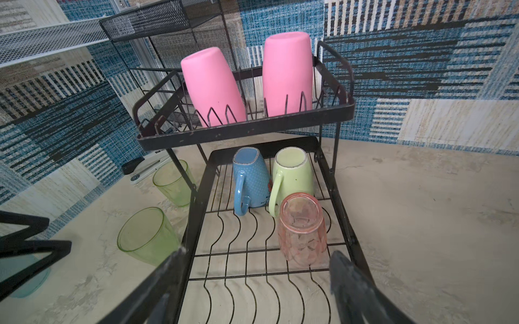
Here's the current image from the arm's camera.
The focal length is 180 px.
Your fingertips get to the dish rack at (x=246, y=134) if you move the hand 1.4 centimeters left, 1.7 centimeters up and 14.5 centimeters forward.
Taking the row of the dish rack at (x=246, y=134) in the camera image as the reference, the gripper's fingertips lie below it.
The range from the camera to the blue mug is 36.4 centimeters.
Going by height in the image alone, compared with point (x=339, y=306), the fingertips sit higher.
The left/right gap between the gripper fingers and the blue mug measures 1.2 centimeters left.
